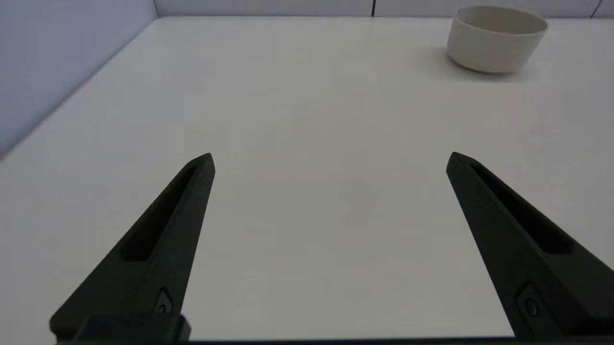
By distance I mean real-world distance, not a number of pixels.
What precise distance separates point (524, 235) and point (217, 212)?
206 millimetres

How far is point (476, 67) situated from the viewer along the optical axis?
406 millimetres

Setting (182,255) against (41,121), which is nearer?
(182,255)

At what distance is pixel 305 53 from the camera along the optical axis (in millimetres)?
456

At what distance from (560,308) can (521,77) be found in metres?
0.431

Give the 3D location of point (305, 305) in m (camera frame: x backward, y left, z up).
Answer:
(-0.187, 0.004, -0.079)

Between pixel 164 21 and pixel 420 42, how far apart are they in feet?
1.503

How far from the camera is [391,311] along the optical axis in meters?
0.185

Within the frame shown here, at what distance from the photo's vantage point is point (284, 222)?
23.3 centimetres

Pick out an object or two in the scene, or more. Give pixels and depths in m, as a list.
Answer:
- bowl [496,38]: 0.370 m

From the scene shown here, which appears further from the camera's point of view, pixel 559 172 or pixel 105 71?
pixel 105 71

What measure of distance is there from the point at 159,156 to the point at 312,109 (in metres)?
0.164

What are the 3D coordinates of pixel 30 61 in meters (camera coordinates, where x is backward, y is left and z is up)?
(-0.328, 0.300, 0.124)

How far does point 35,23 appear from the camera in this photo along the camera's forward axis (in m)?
0.332

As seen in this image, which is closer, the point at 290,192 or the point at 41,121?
the point at 290,192

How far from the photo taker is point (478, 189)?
9.7 cm

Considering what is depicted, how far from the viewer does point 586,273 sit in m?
0.068

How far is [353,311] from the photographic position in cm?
18.5
